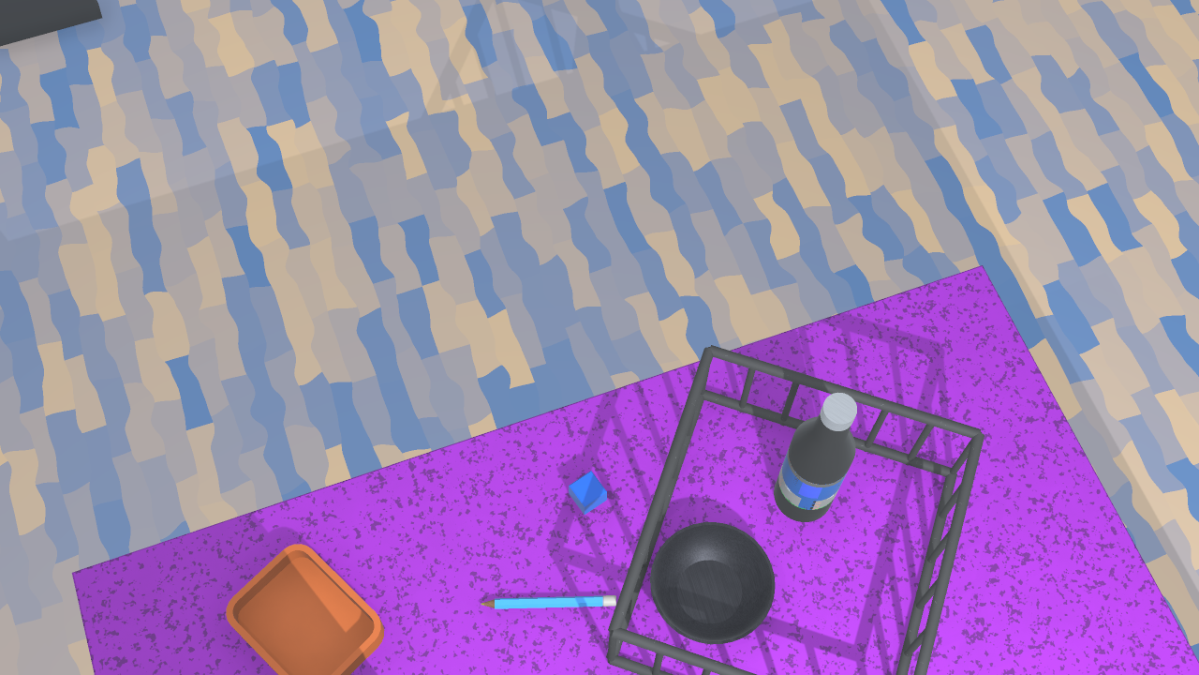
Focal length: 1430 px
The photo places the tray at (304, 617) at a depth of 1.4 metres.
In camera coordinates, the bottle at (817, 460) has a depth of 1.3 metres.
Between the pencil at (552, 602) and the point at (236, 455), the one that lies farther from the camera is the point at (236, 455).
